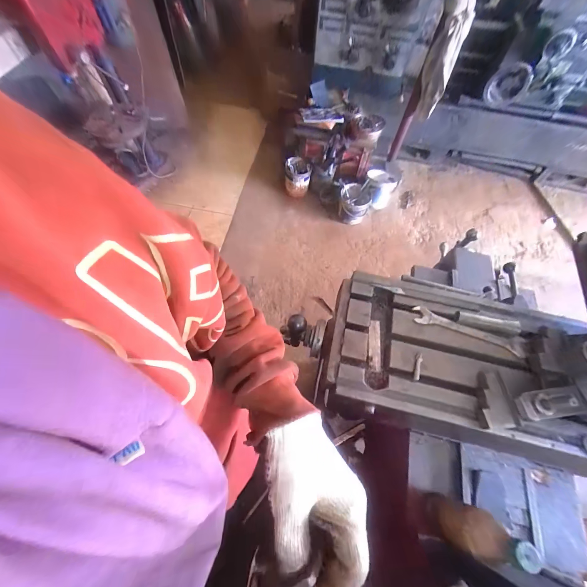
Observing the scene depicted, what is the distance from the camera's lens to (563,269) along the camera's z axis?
4.889ft

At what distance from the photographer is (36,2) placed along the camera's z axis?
1.046 metres

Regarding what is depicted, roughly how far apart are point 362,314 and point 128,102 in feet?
5.385

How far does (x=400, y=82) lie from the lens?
5.110ft

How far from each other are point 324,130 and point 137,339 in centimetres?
177.2

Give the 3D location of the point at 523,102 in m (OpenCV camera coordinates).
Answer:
(1.165, -0.967, 1.371)

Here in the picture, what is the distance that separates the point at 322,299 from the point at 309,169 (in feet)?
2.628

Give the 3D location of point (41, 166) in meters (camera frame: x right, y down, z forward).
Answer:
(-0.103, -0.052, 0.111)

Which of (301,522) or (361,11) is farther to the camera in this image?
(361,11)

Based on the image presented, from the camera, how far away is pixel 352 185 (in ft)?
5.307

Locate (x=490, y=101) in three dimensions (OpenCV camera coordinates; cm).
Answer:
(102.9, -100.3, 141.2)

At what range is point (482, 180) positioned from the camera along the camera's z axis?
1.789 metres

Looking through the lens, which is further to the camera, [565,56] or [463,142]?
[463,142]

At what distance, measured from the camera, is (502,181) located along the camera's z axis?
174.1 centimetres

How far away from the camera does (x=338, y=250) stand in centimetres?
164.6

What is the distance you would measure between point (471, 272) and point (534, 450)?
0.434 metres

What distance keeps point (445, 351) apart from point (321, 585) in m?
0.389

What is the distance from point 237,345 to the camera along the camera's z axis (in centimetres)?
29.0

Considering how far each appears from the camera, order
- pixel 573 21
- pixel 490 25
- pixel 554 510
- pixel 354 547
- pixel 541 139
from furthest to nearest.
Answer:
pixel 541 139, pixel 490 25, pixel 573 21, pixel 554 510, pixel 354 547

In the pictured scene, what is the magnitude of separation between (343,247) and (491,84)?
1048 millimetres

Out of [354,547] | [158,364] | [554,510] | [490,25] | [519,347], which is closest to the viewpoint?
[158,364]

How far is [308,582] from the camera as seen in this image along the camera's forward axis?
0.211m

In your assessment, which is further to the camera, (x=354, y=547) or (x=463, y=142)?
(x=463, y=142)
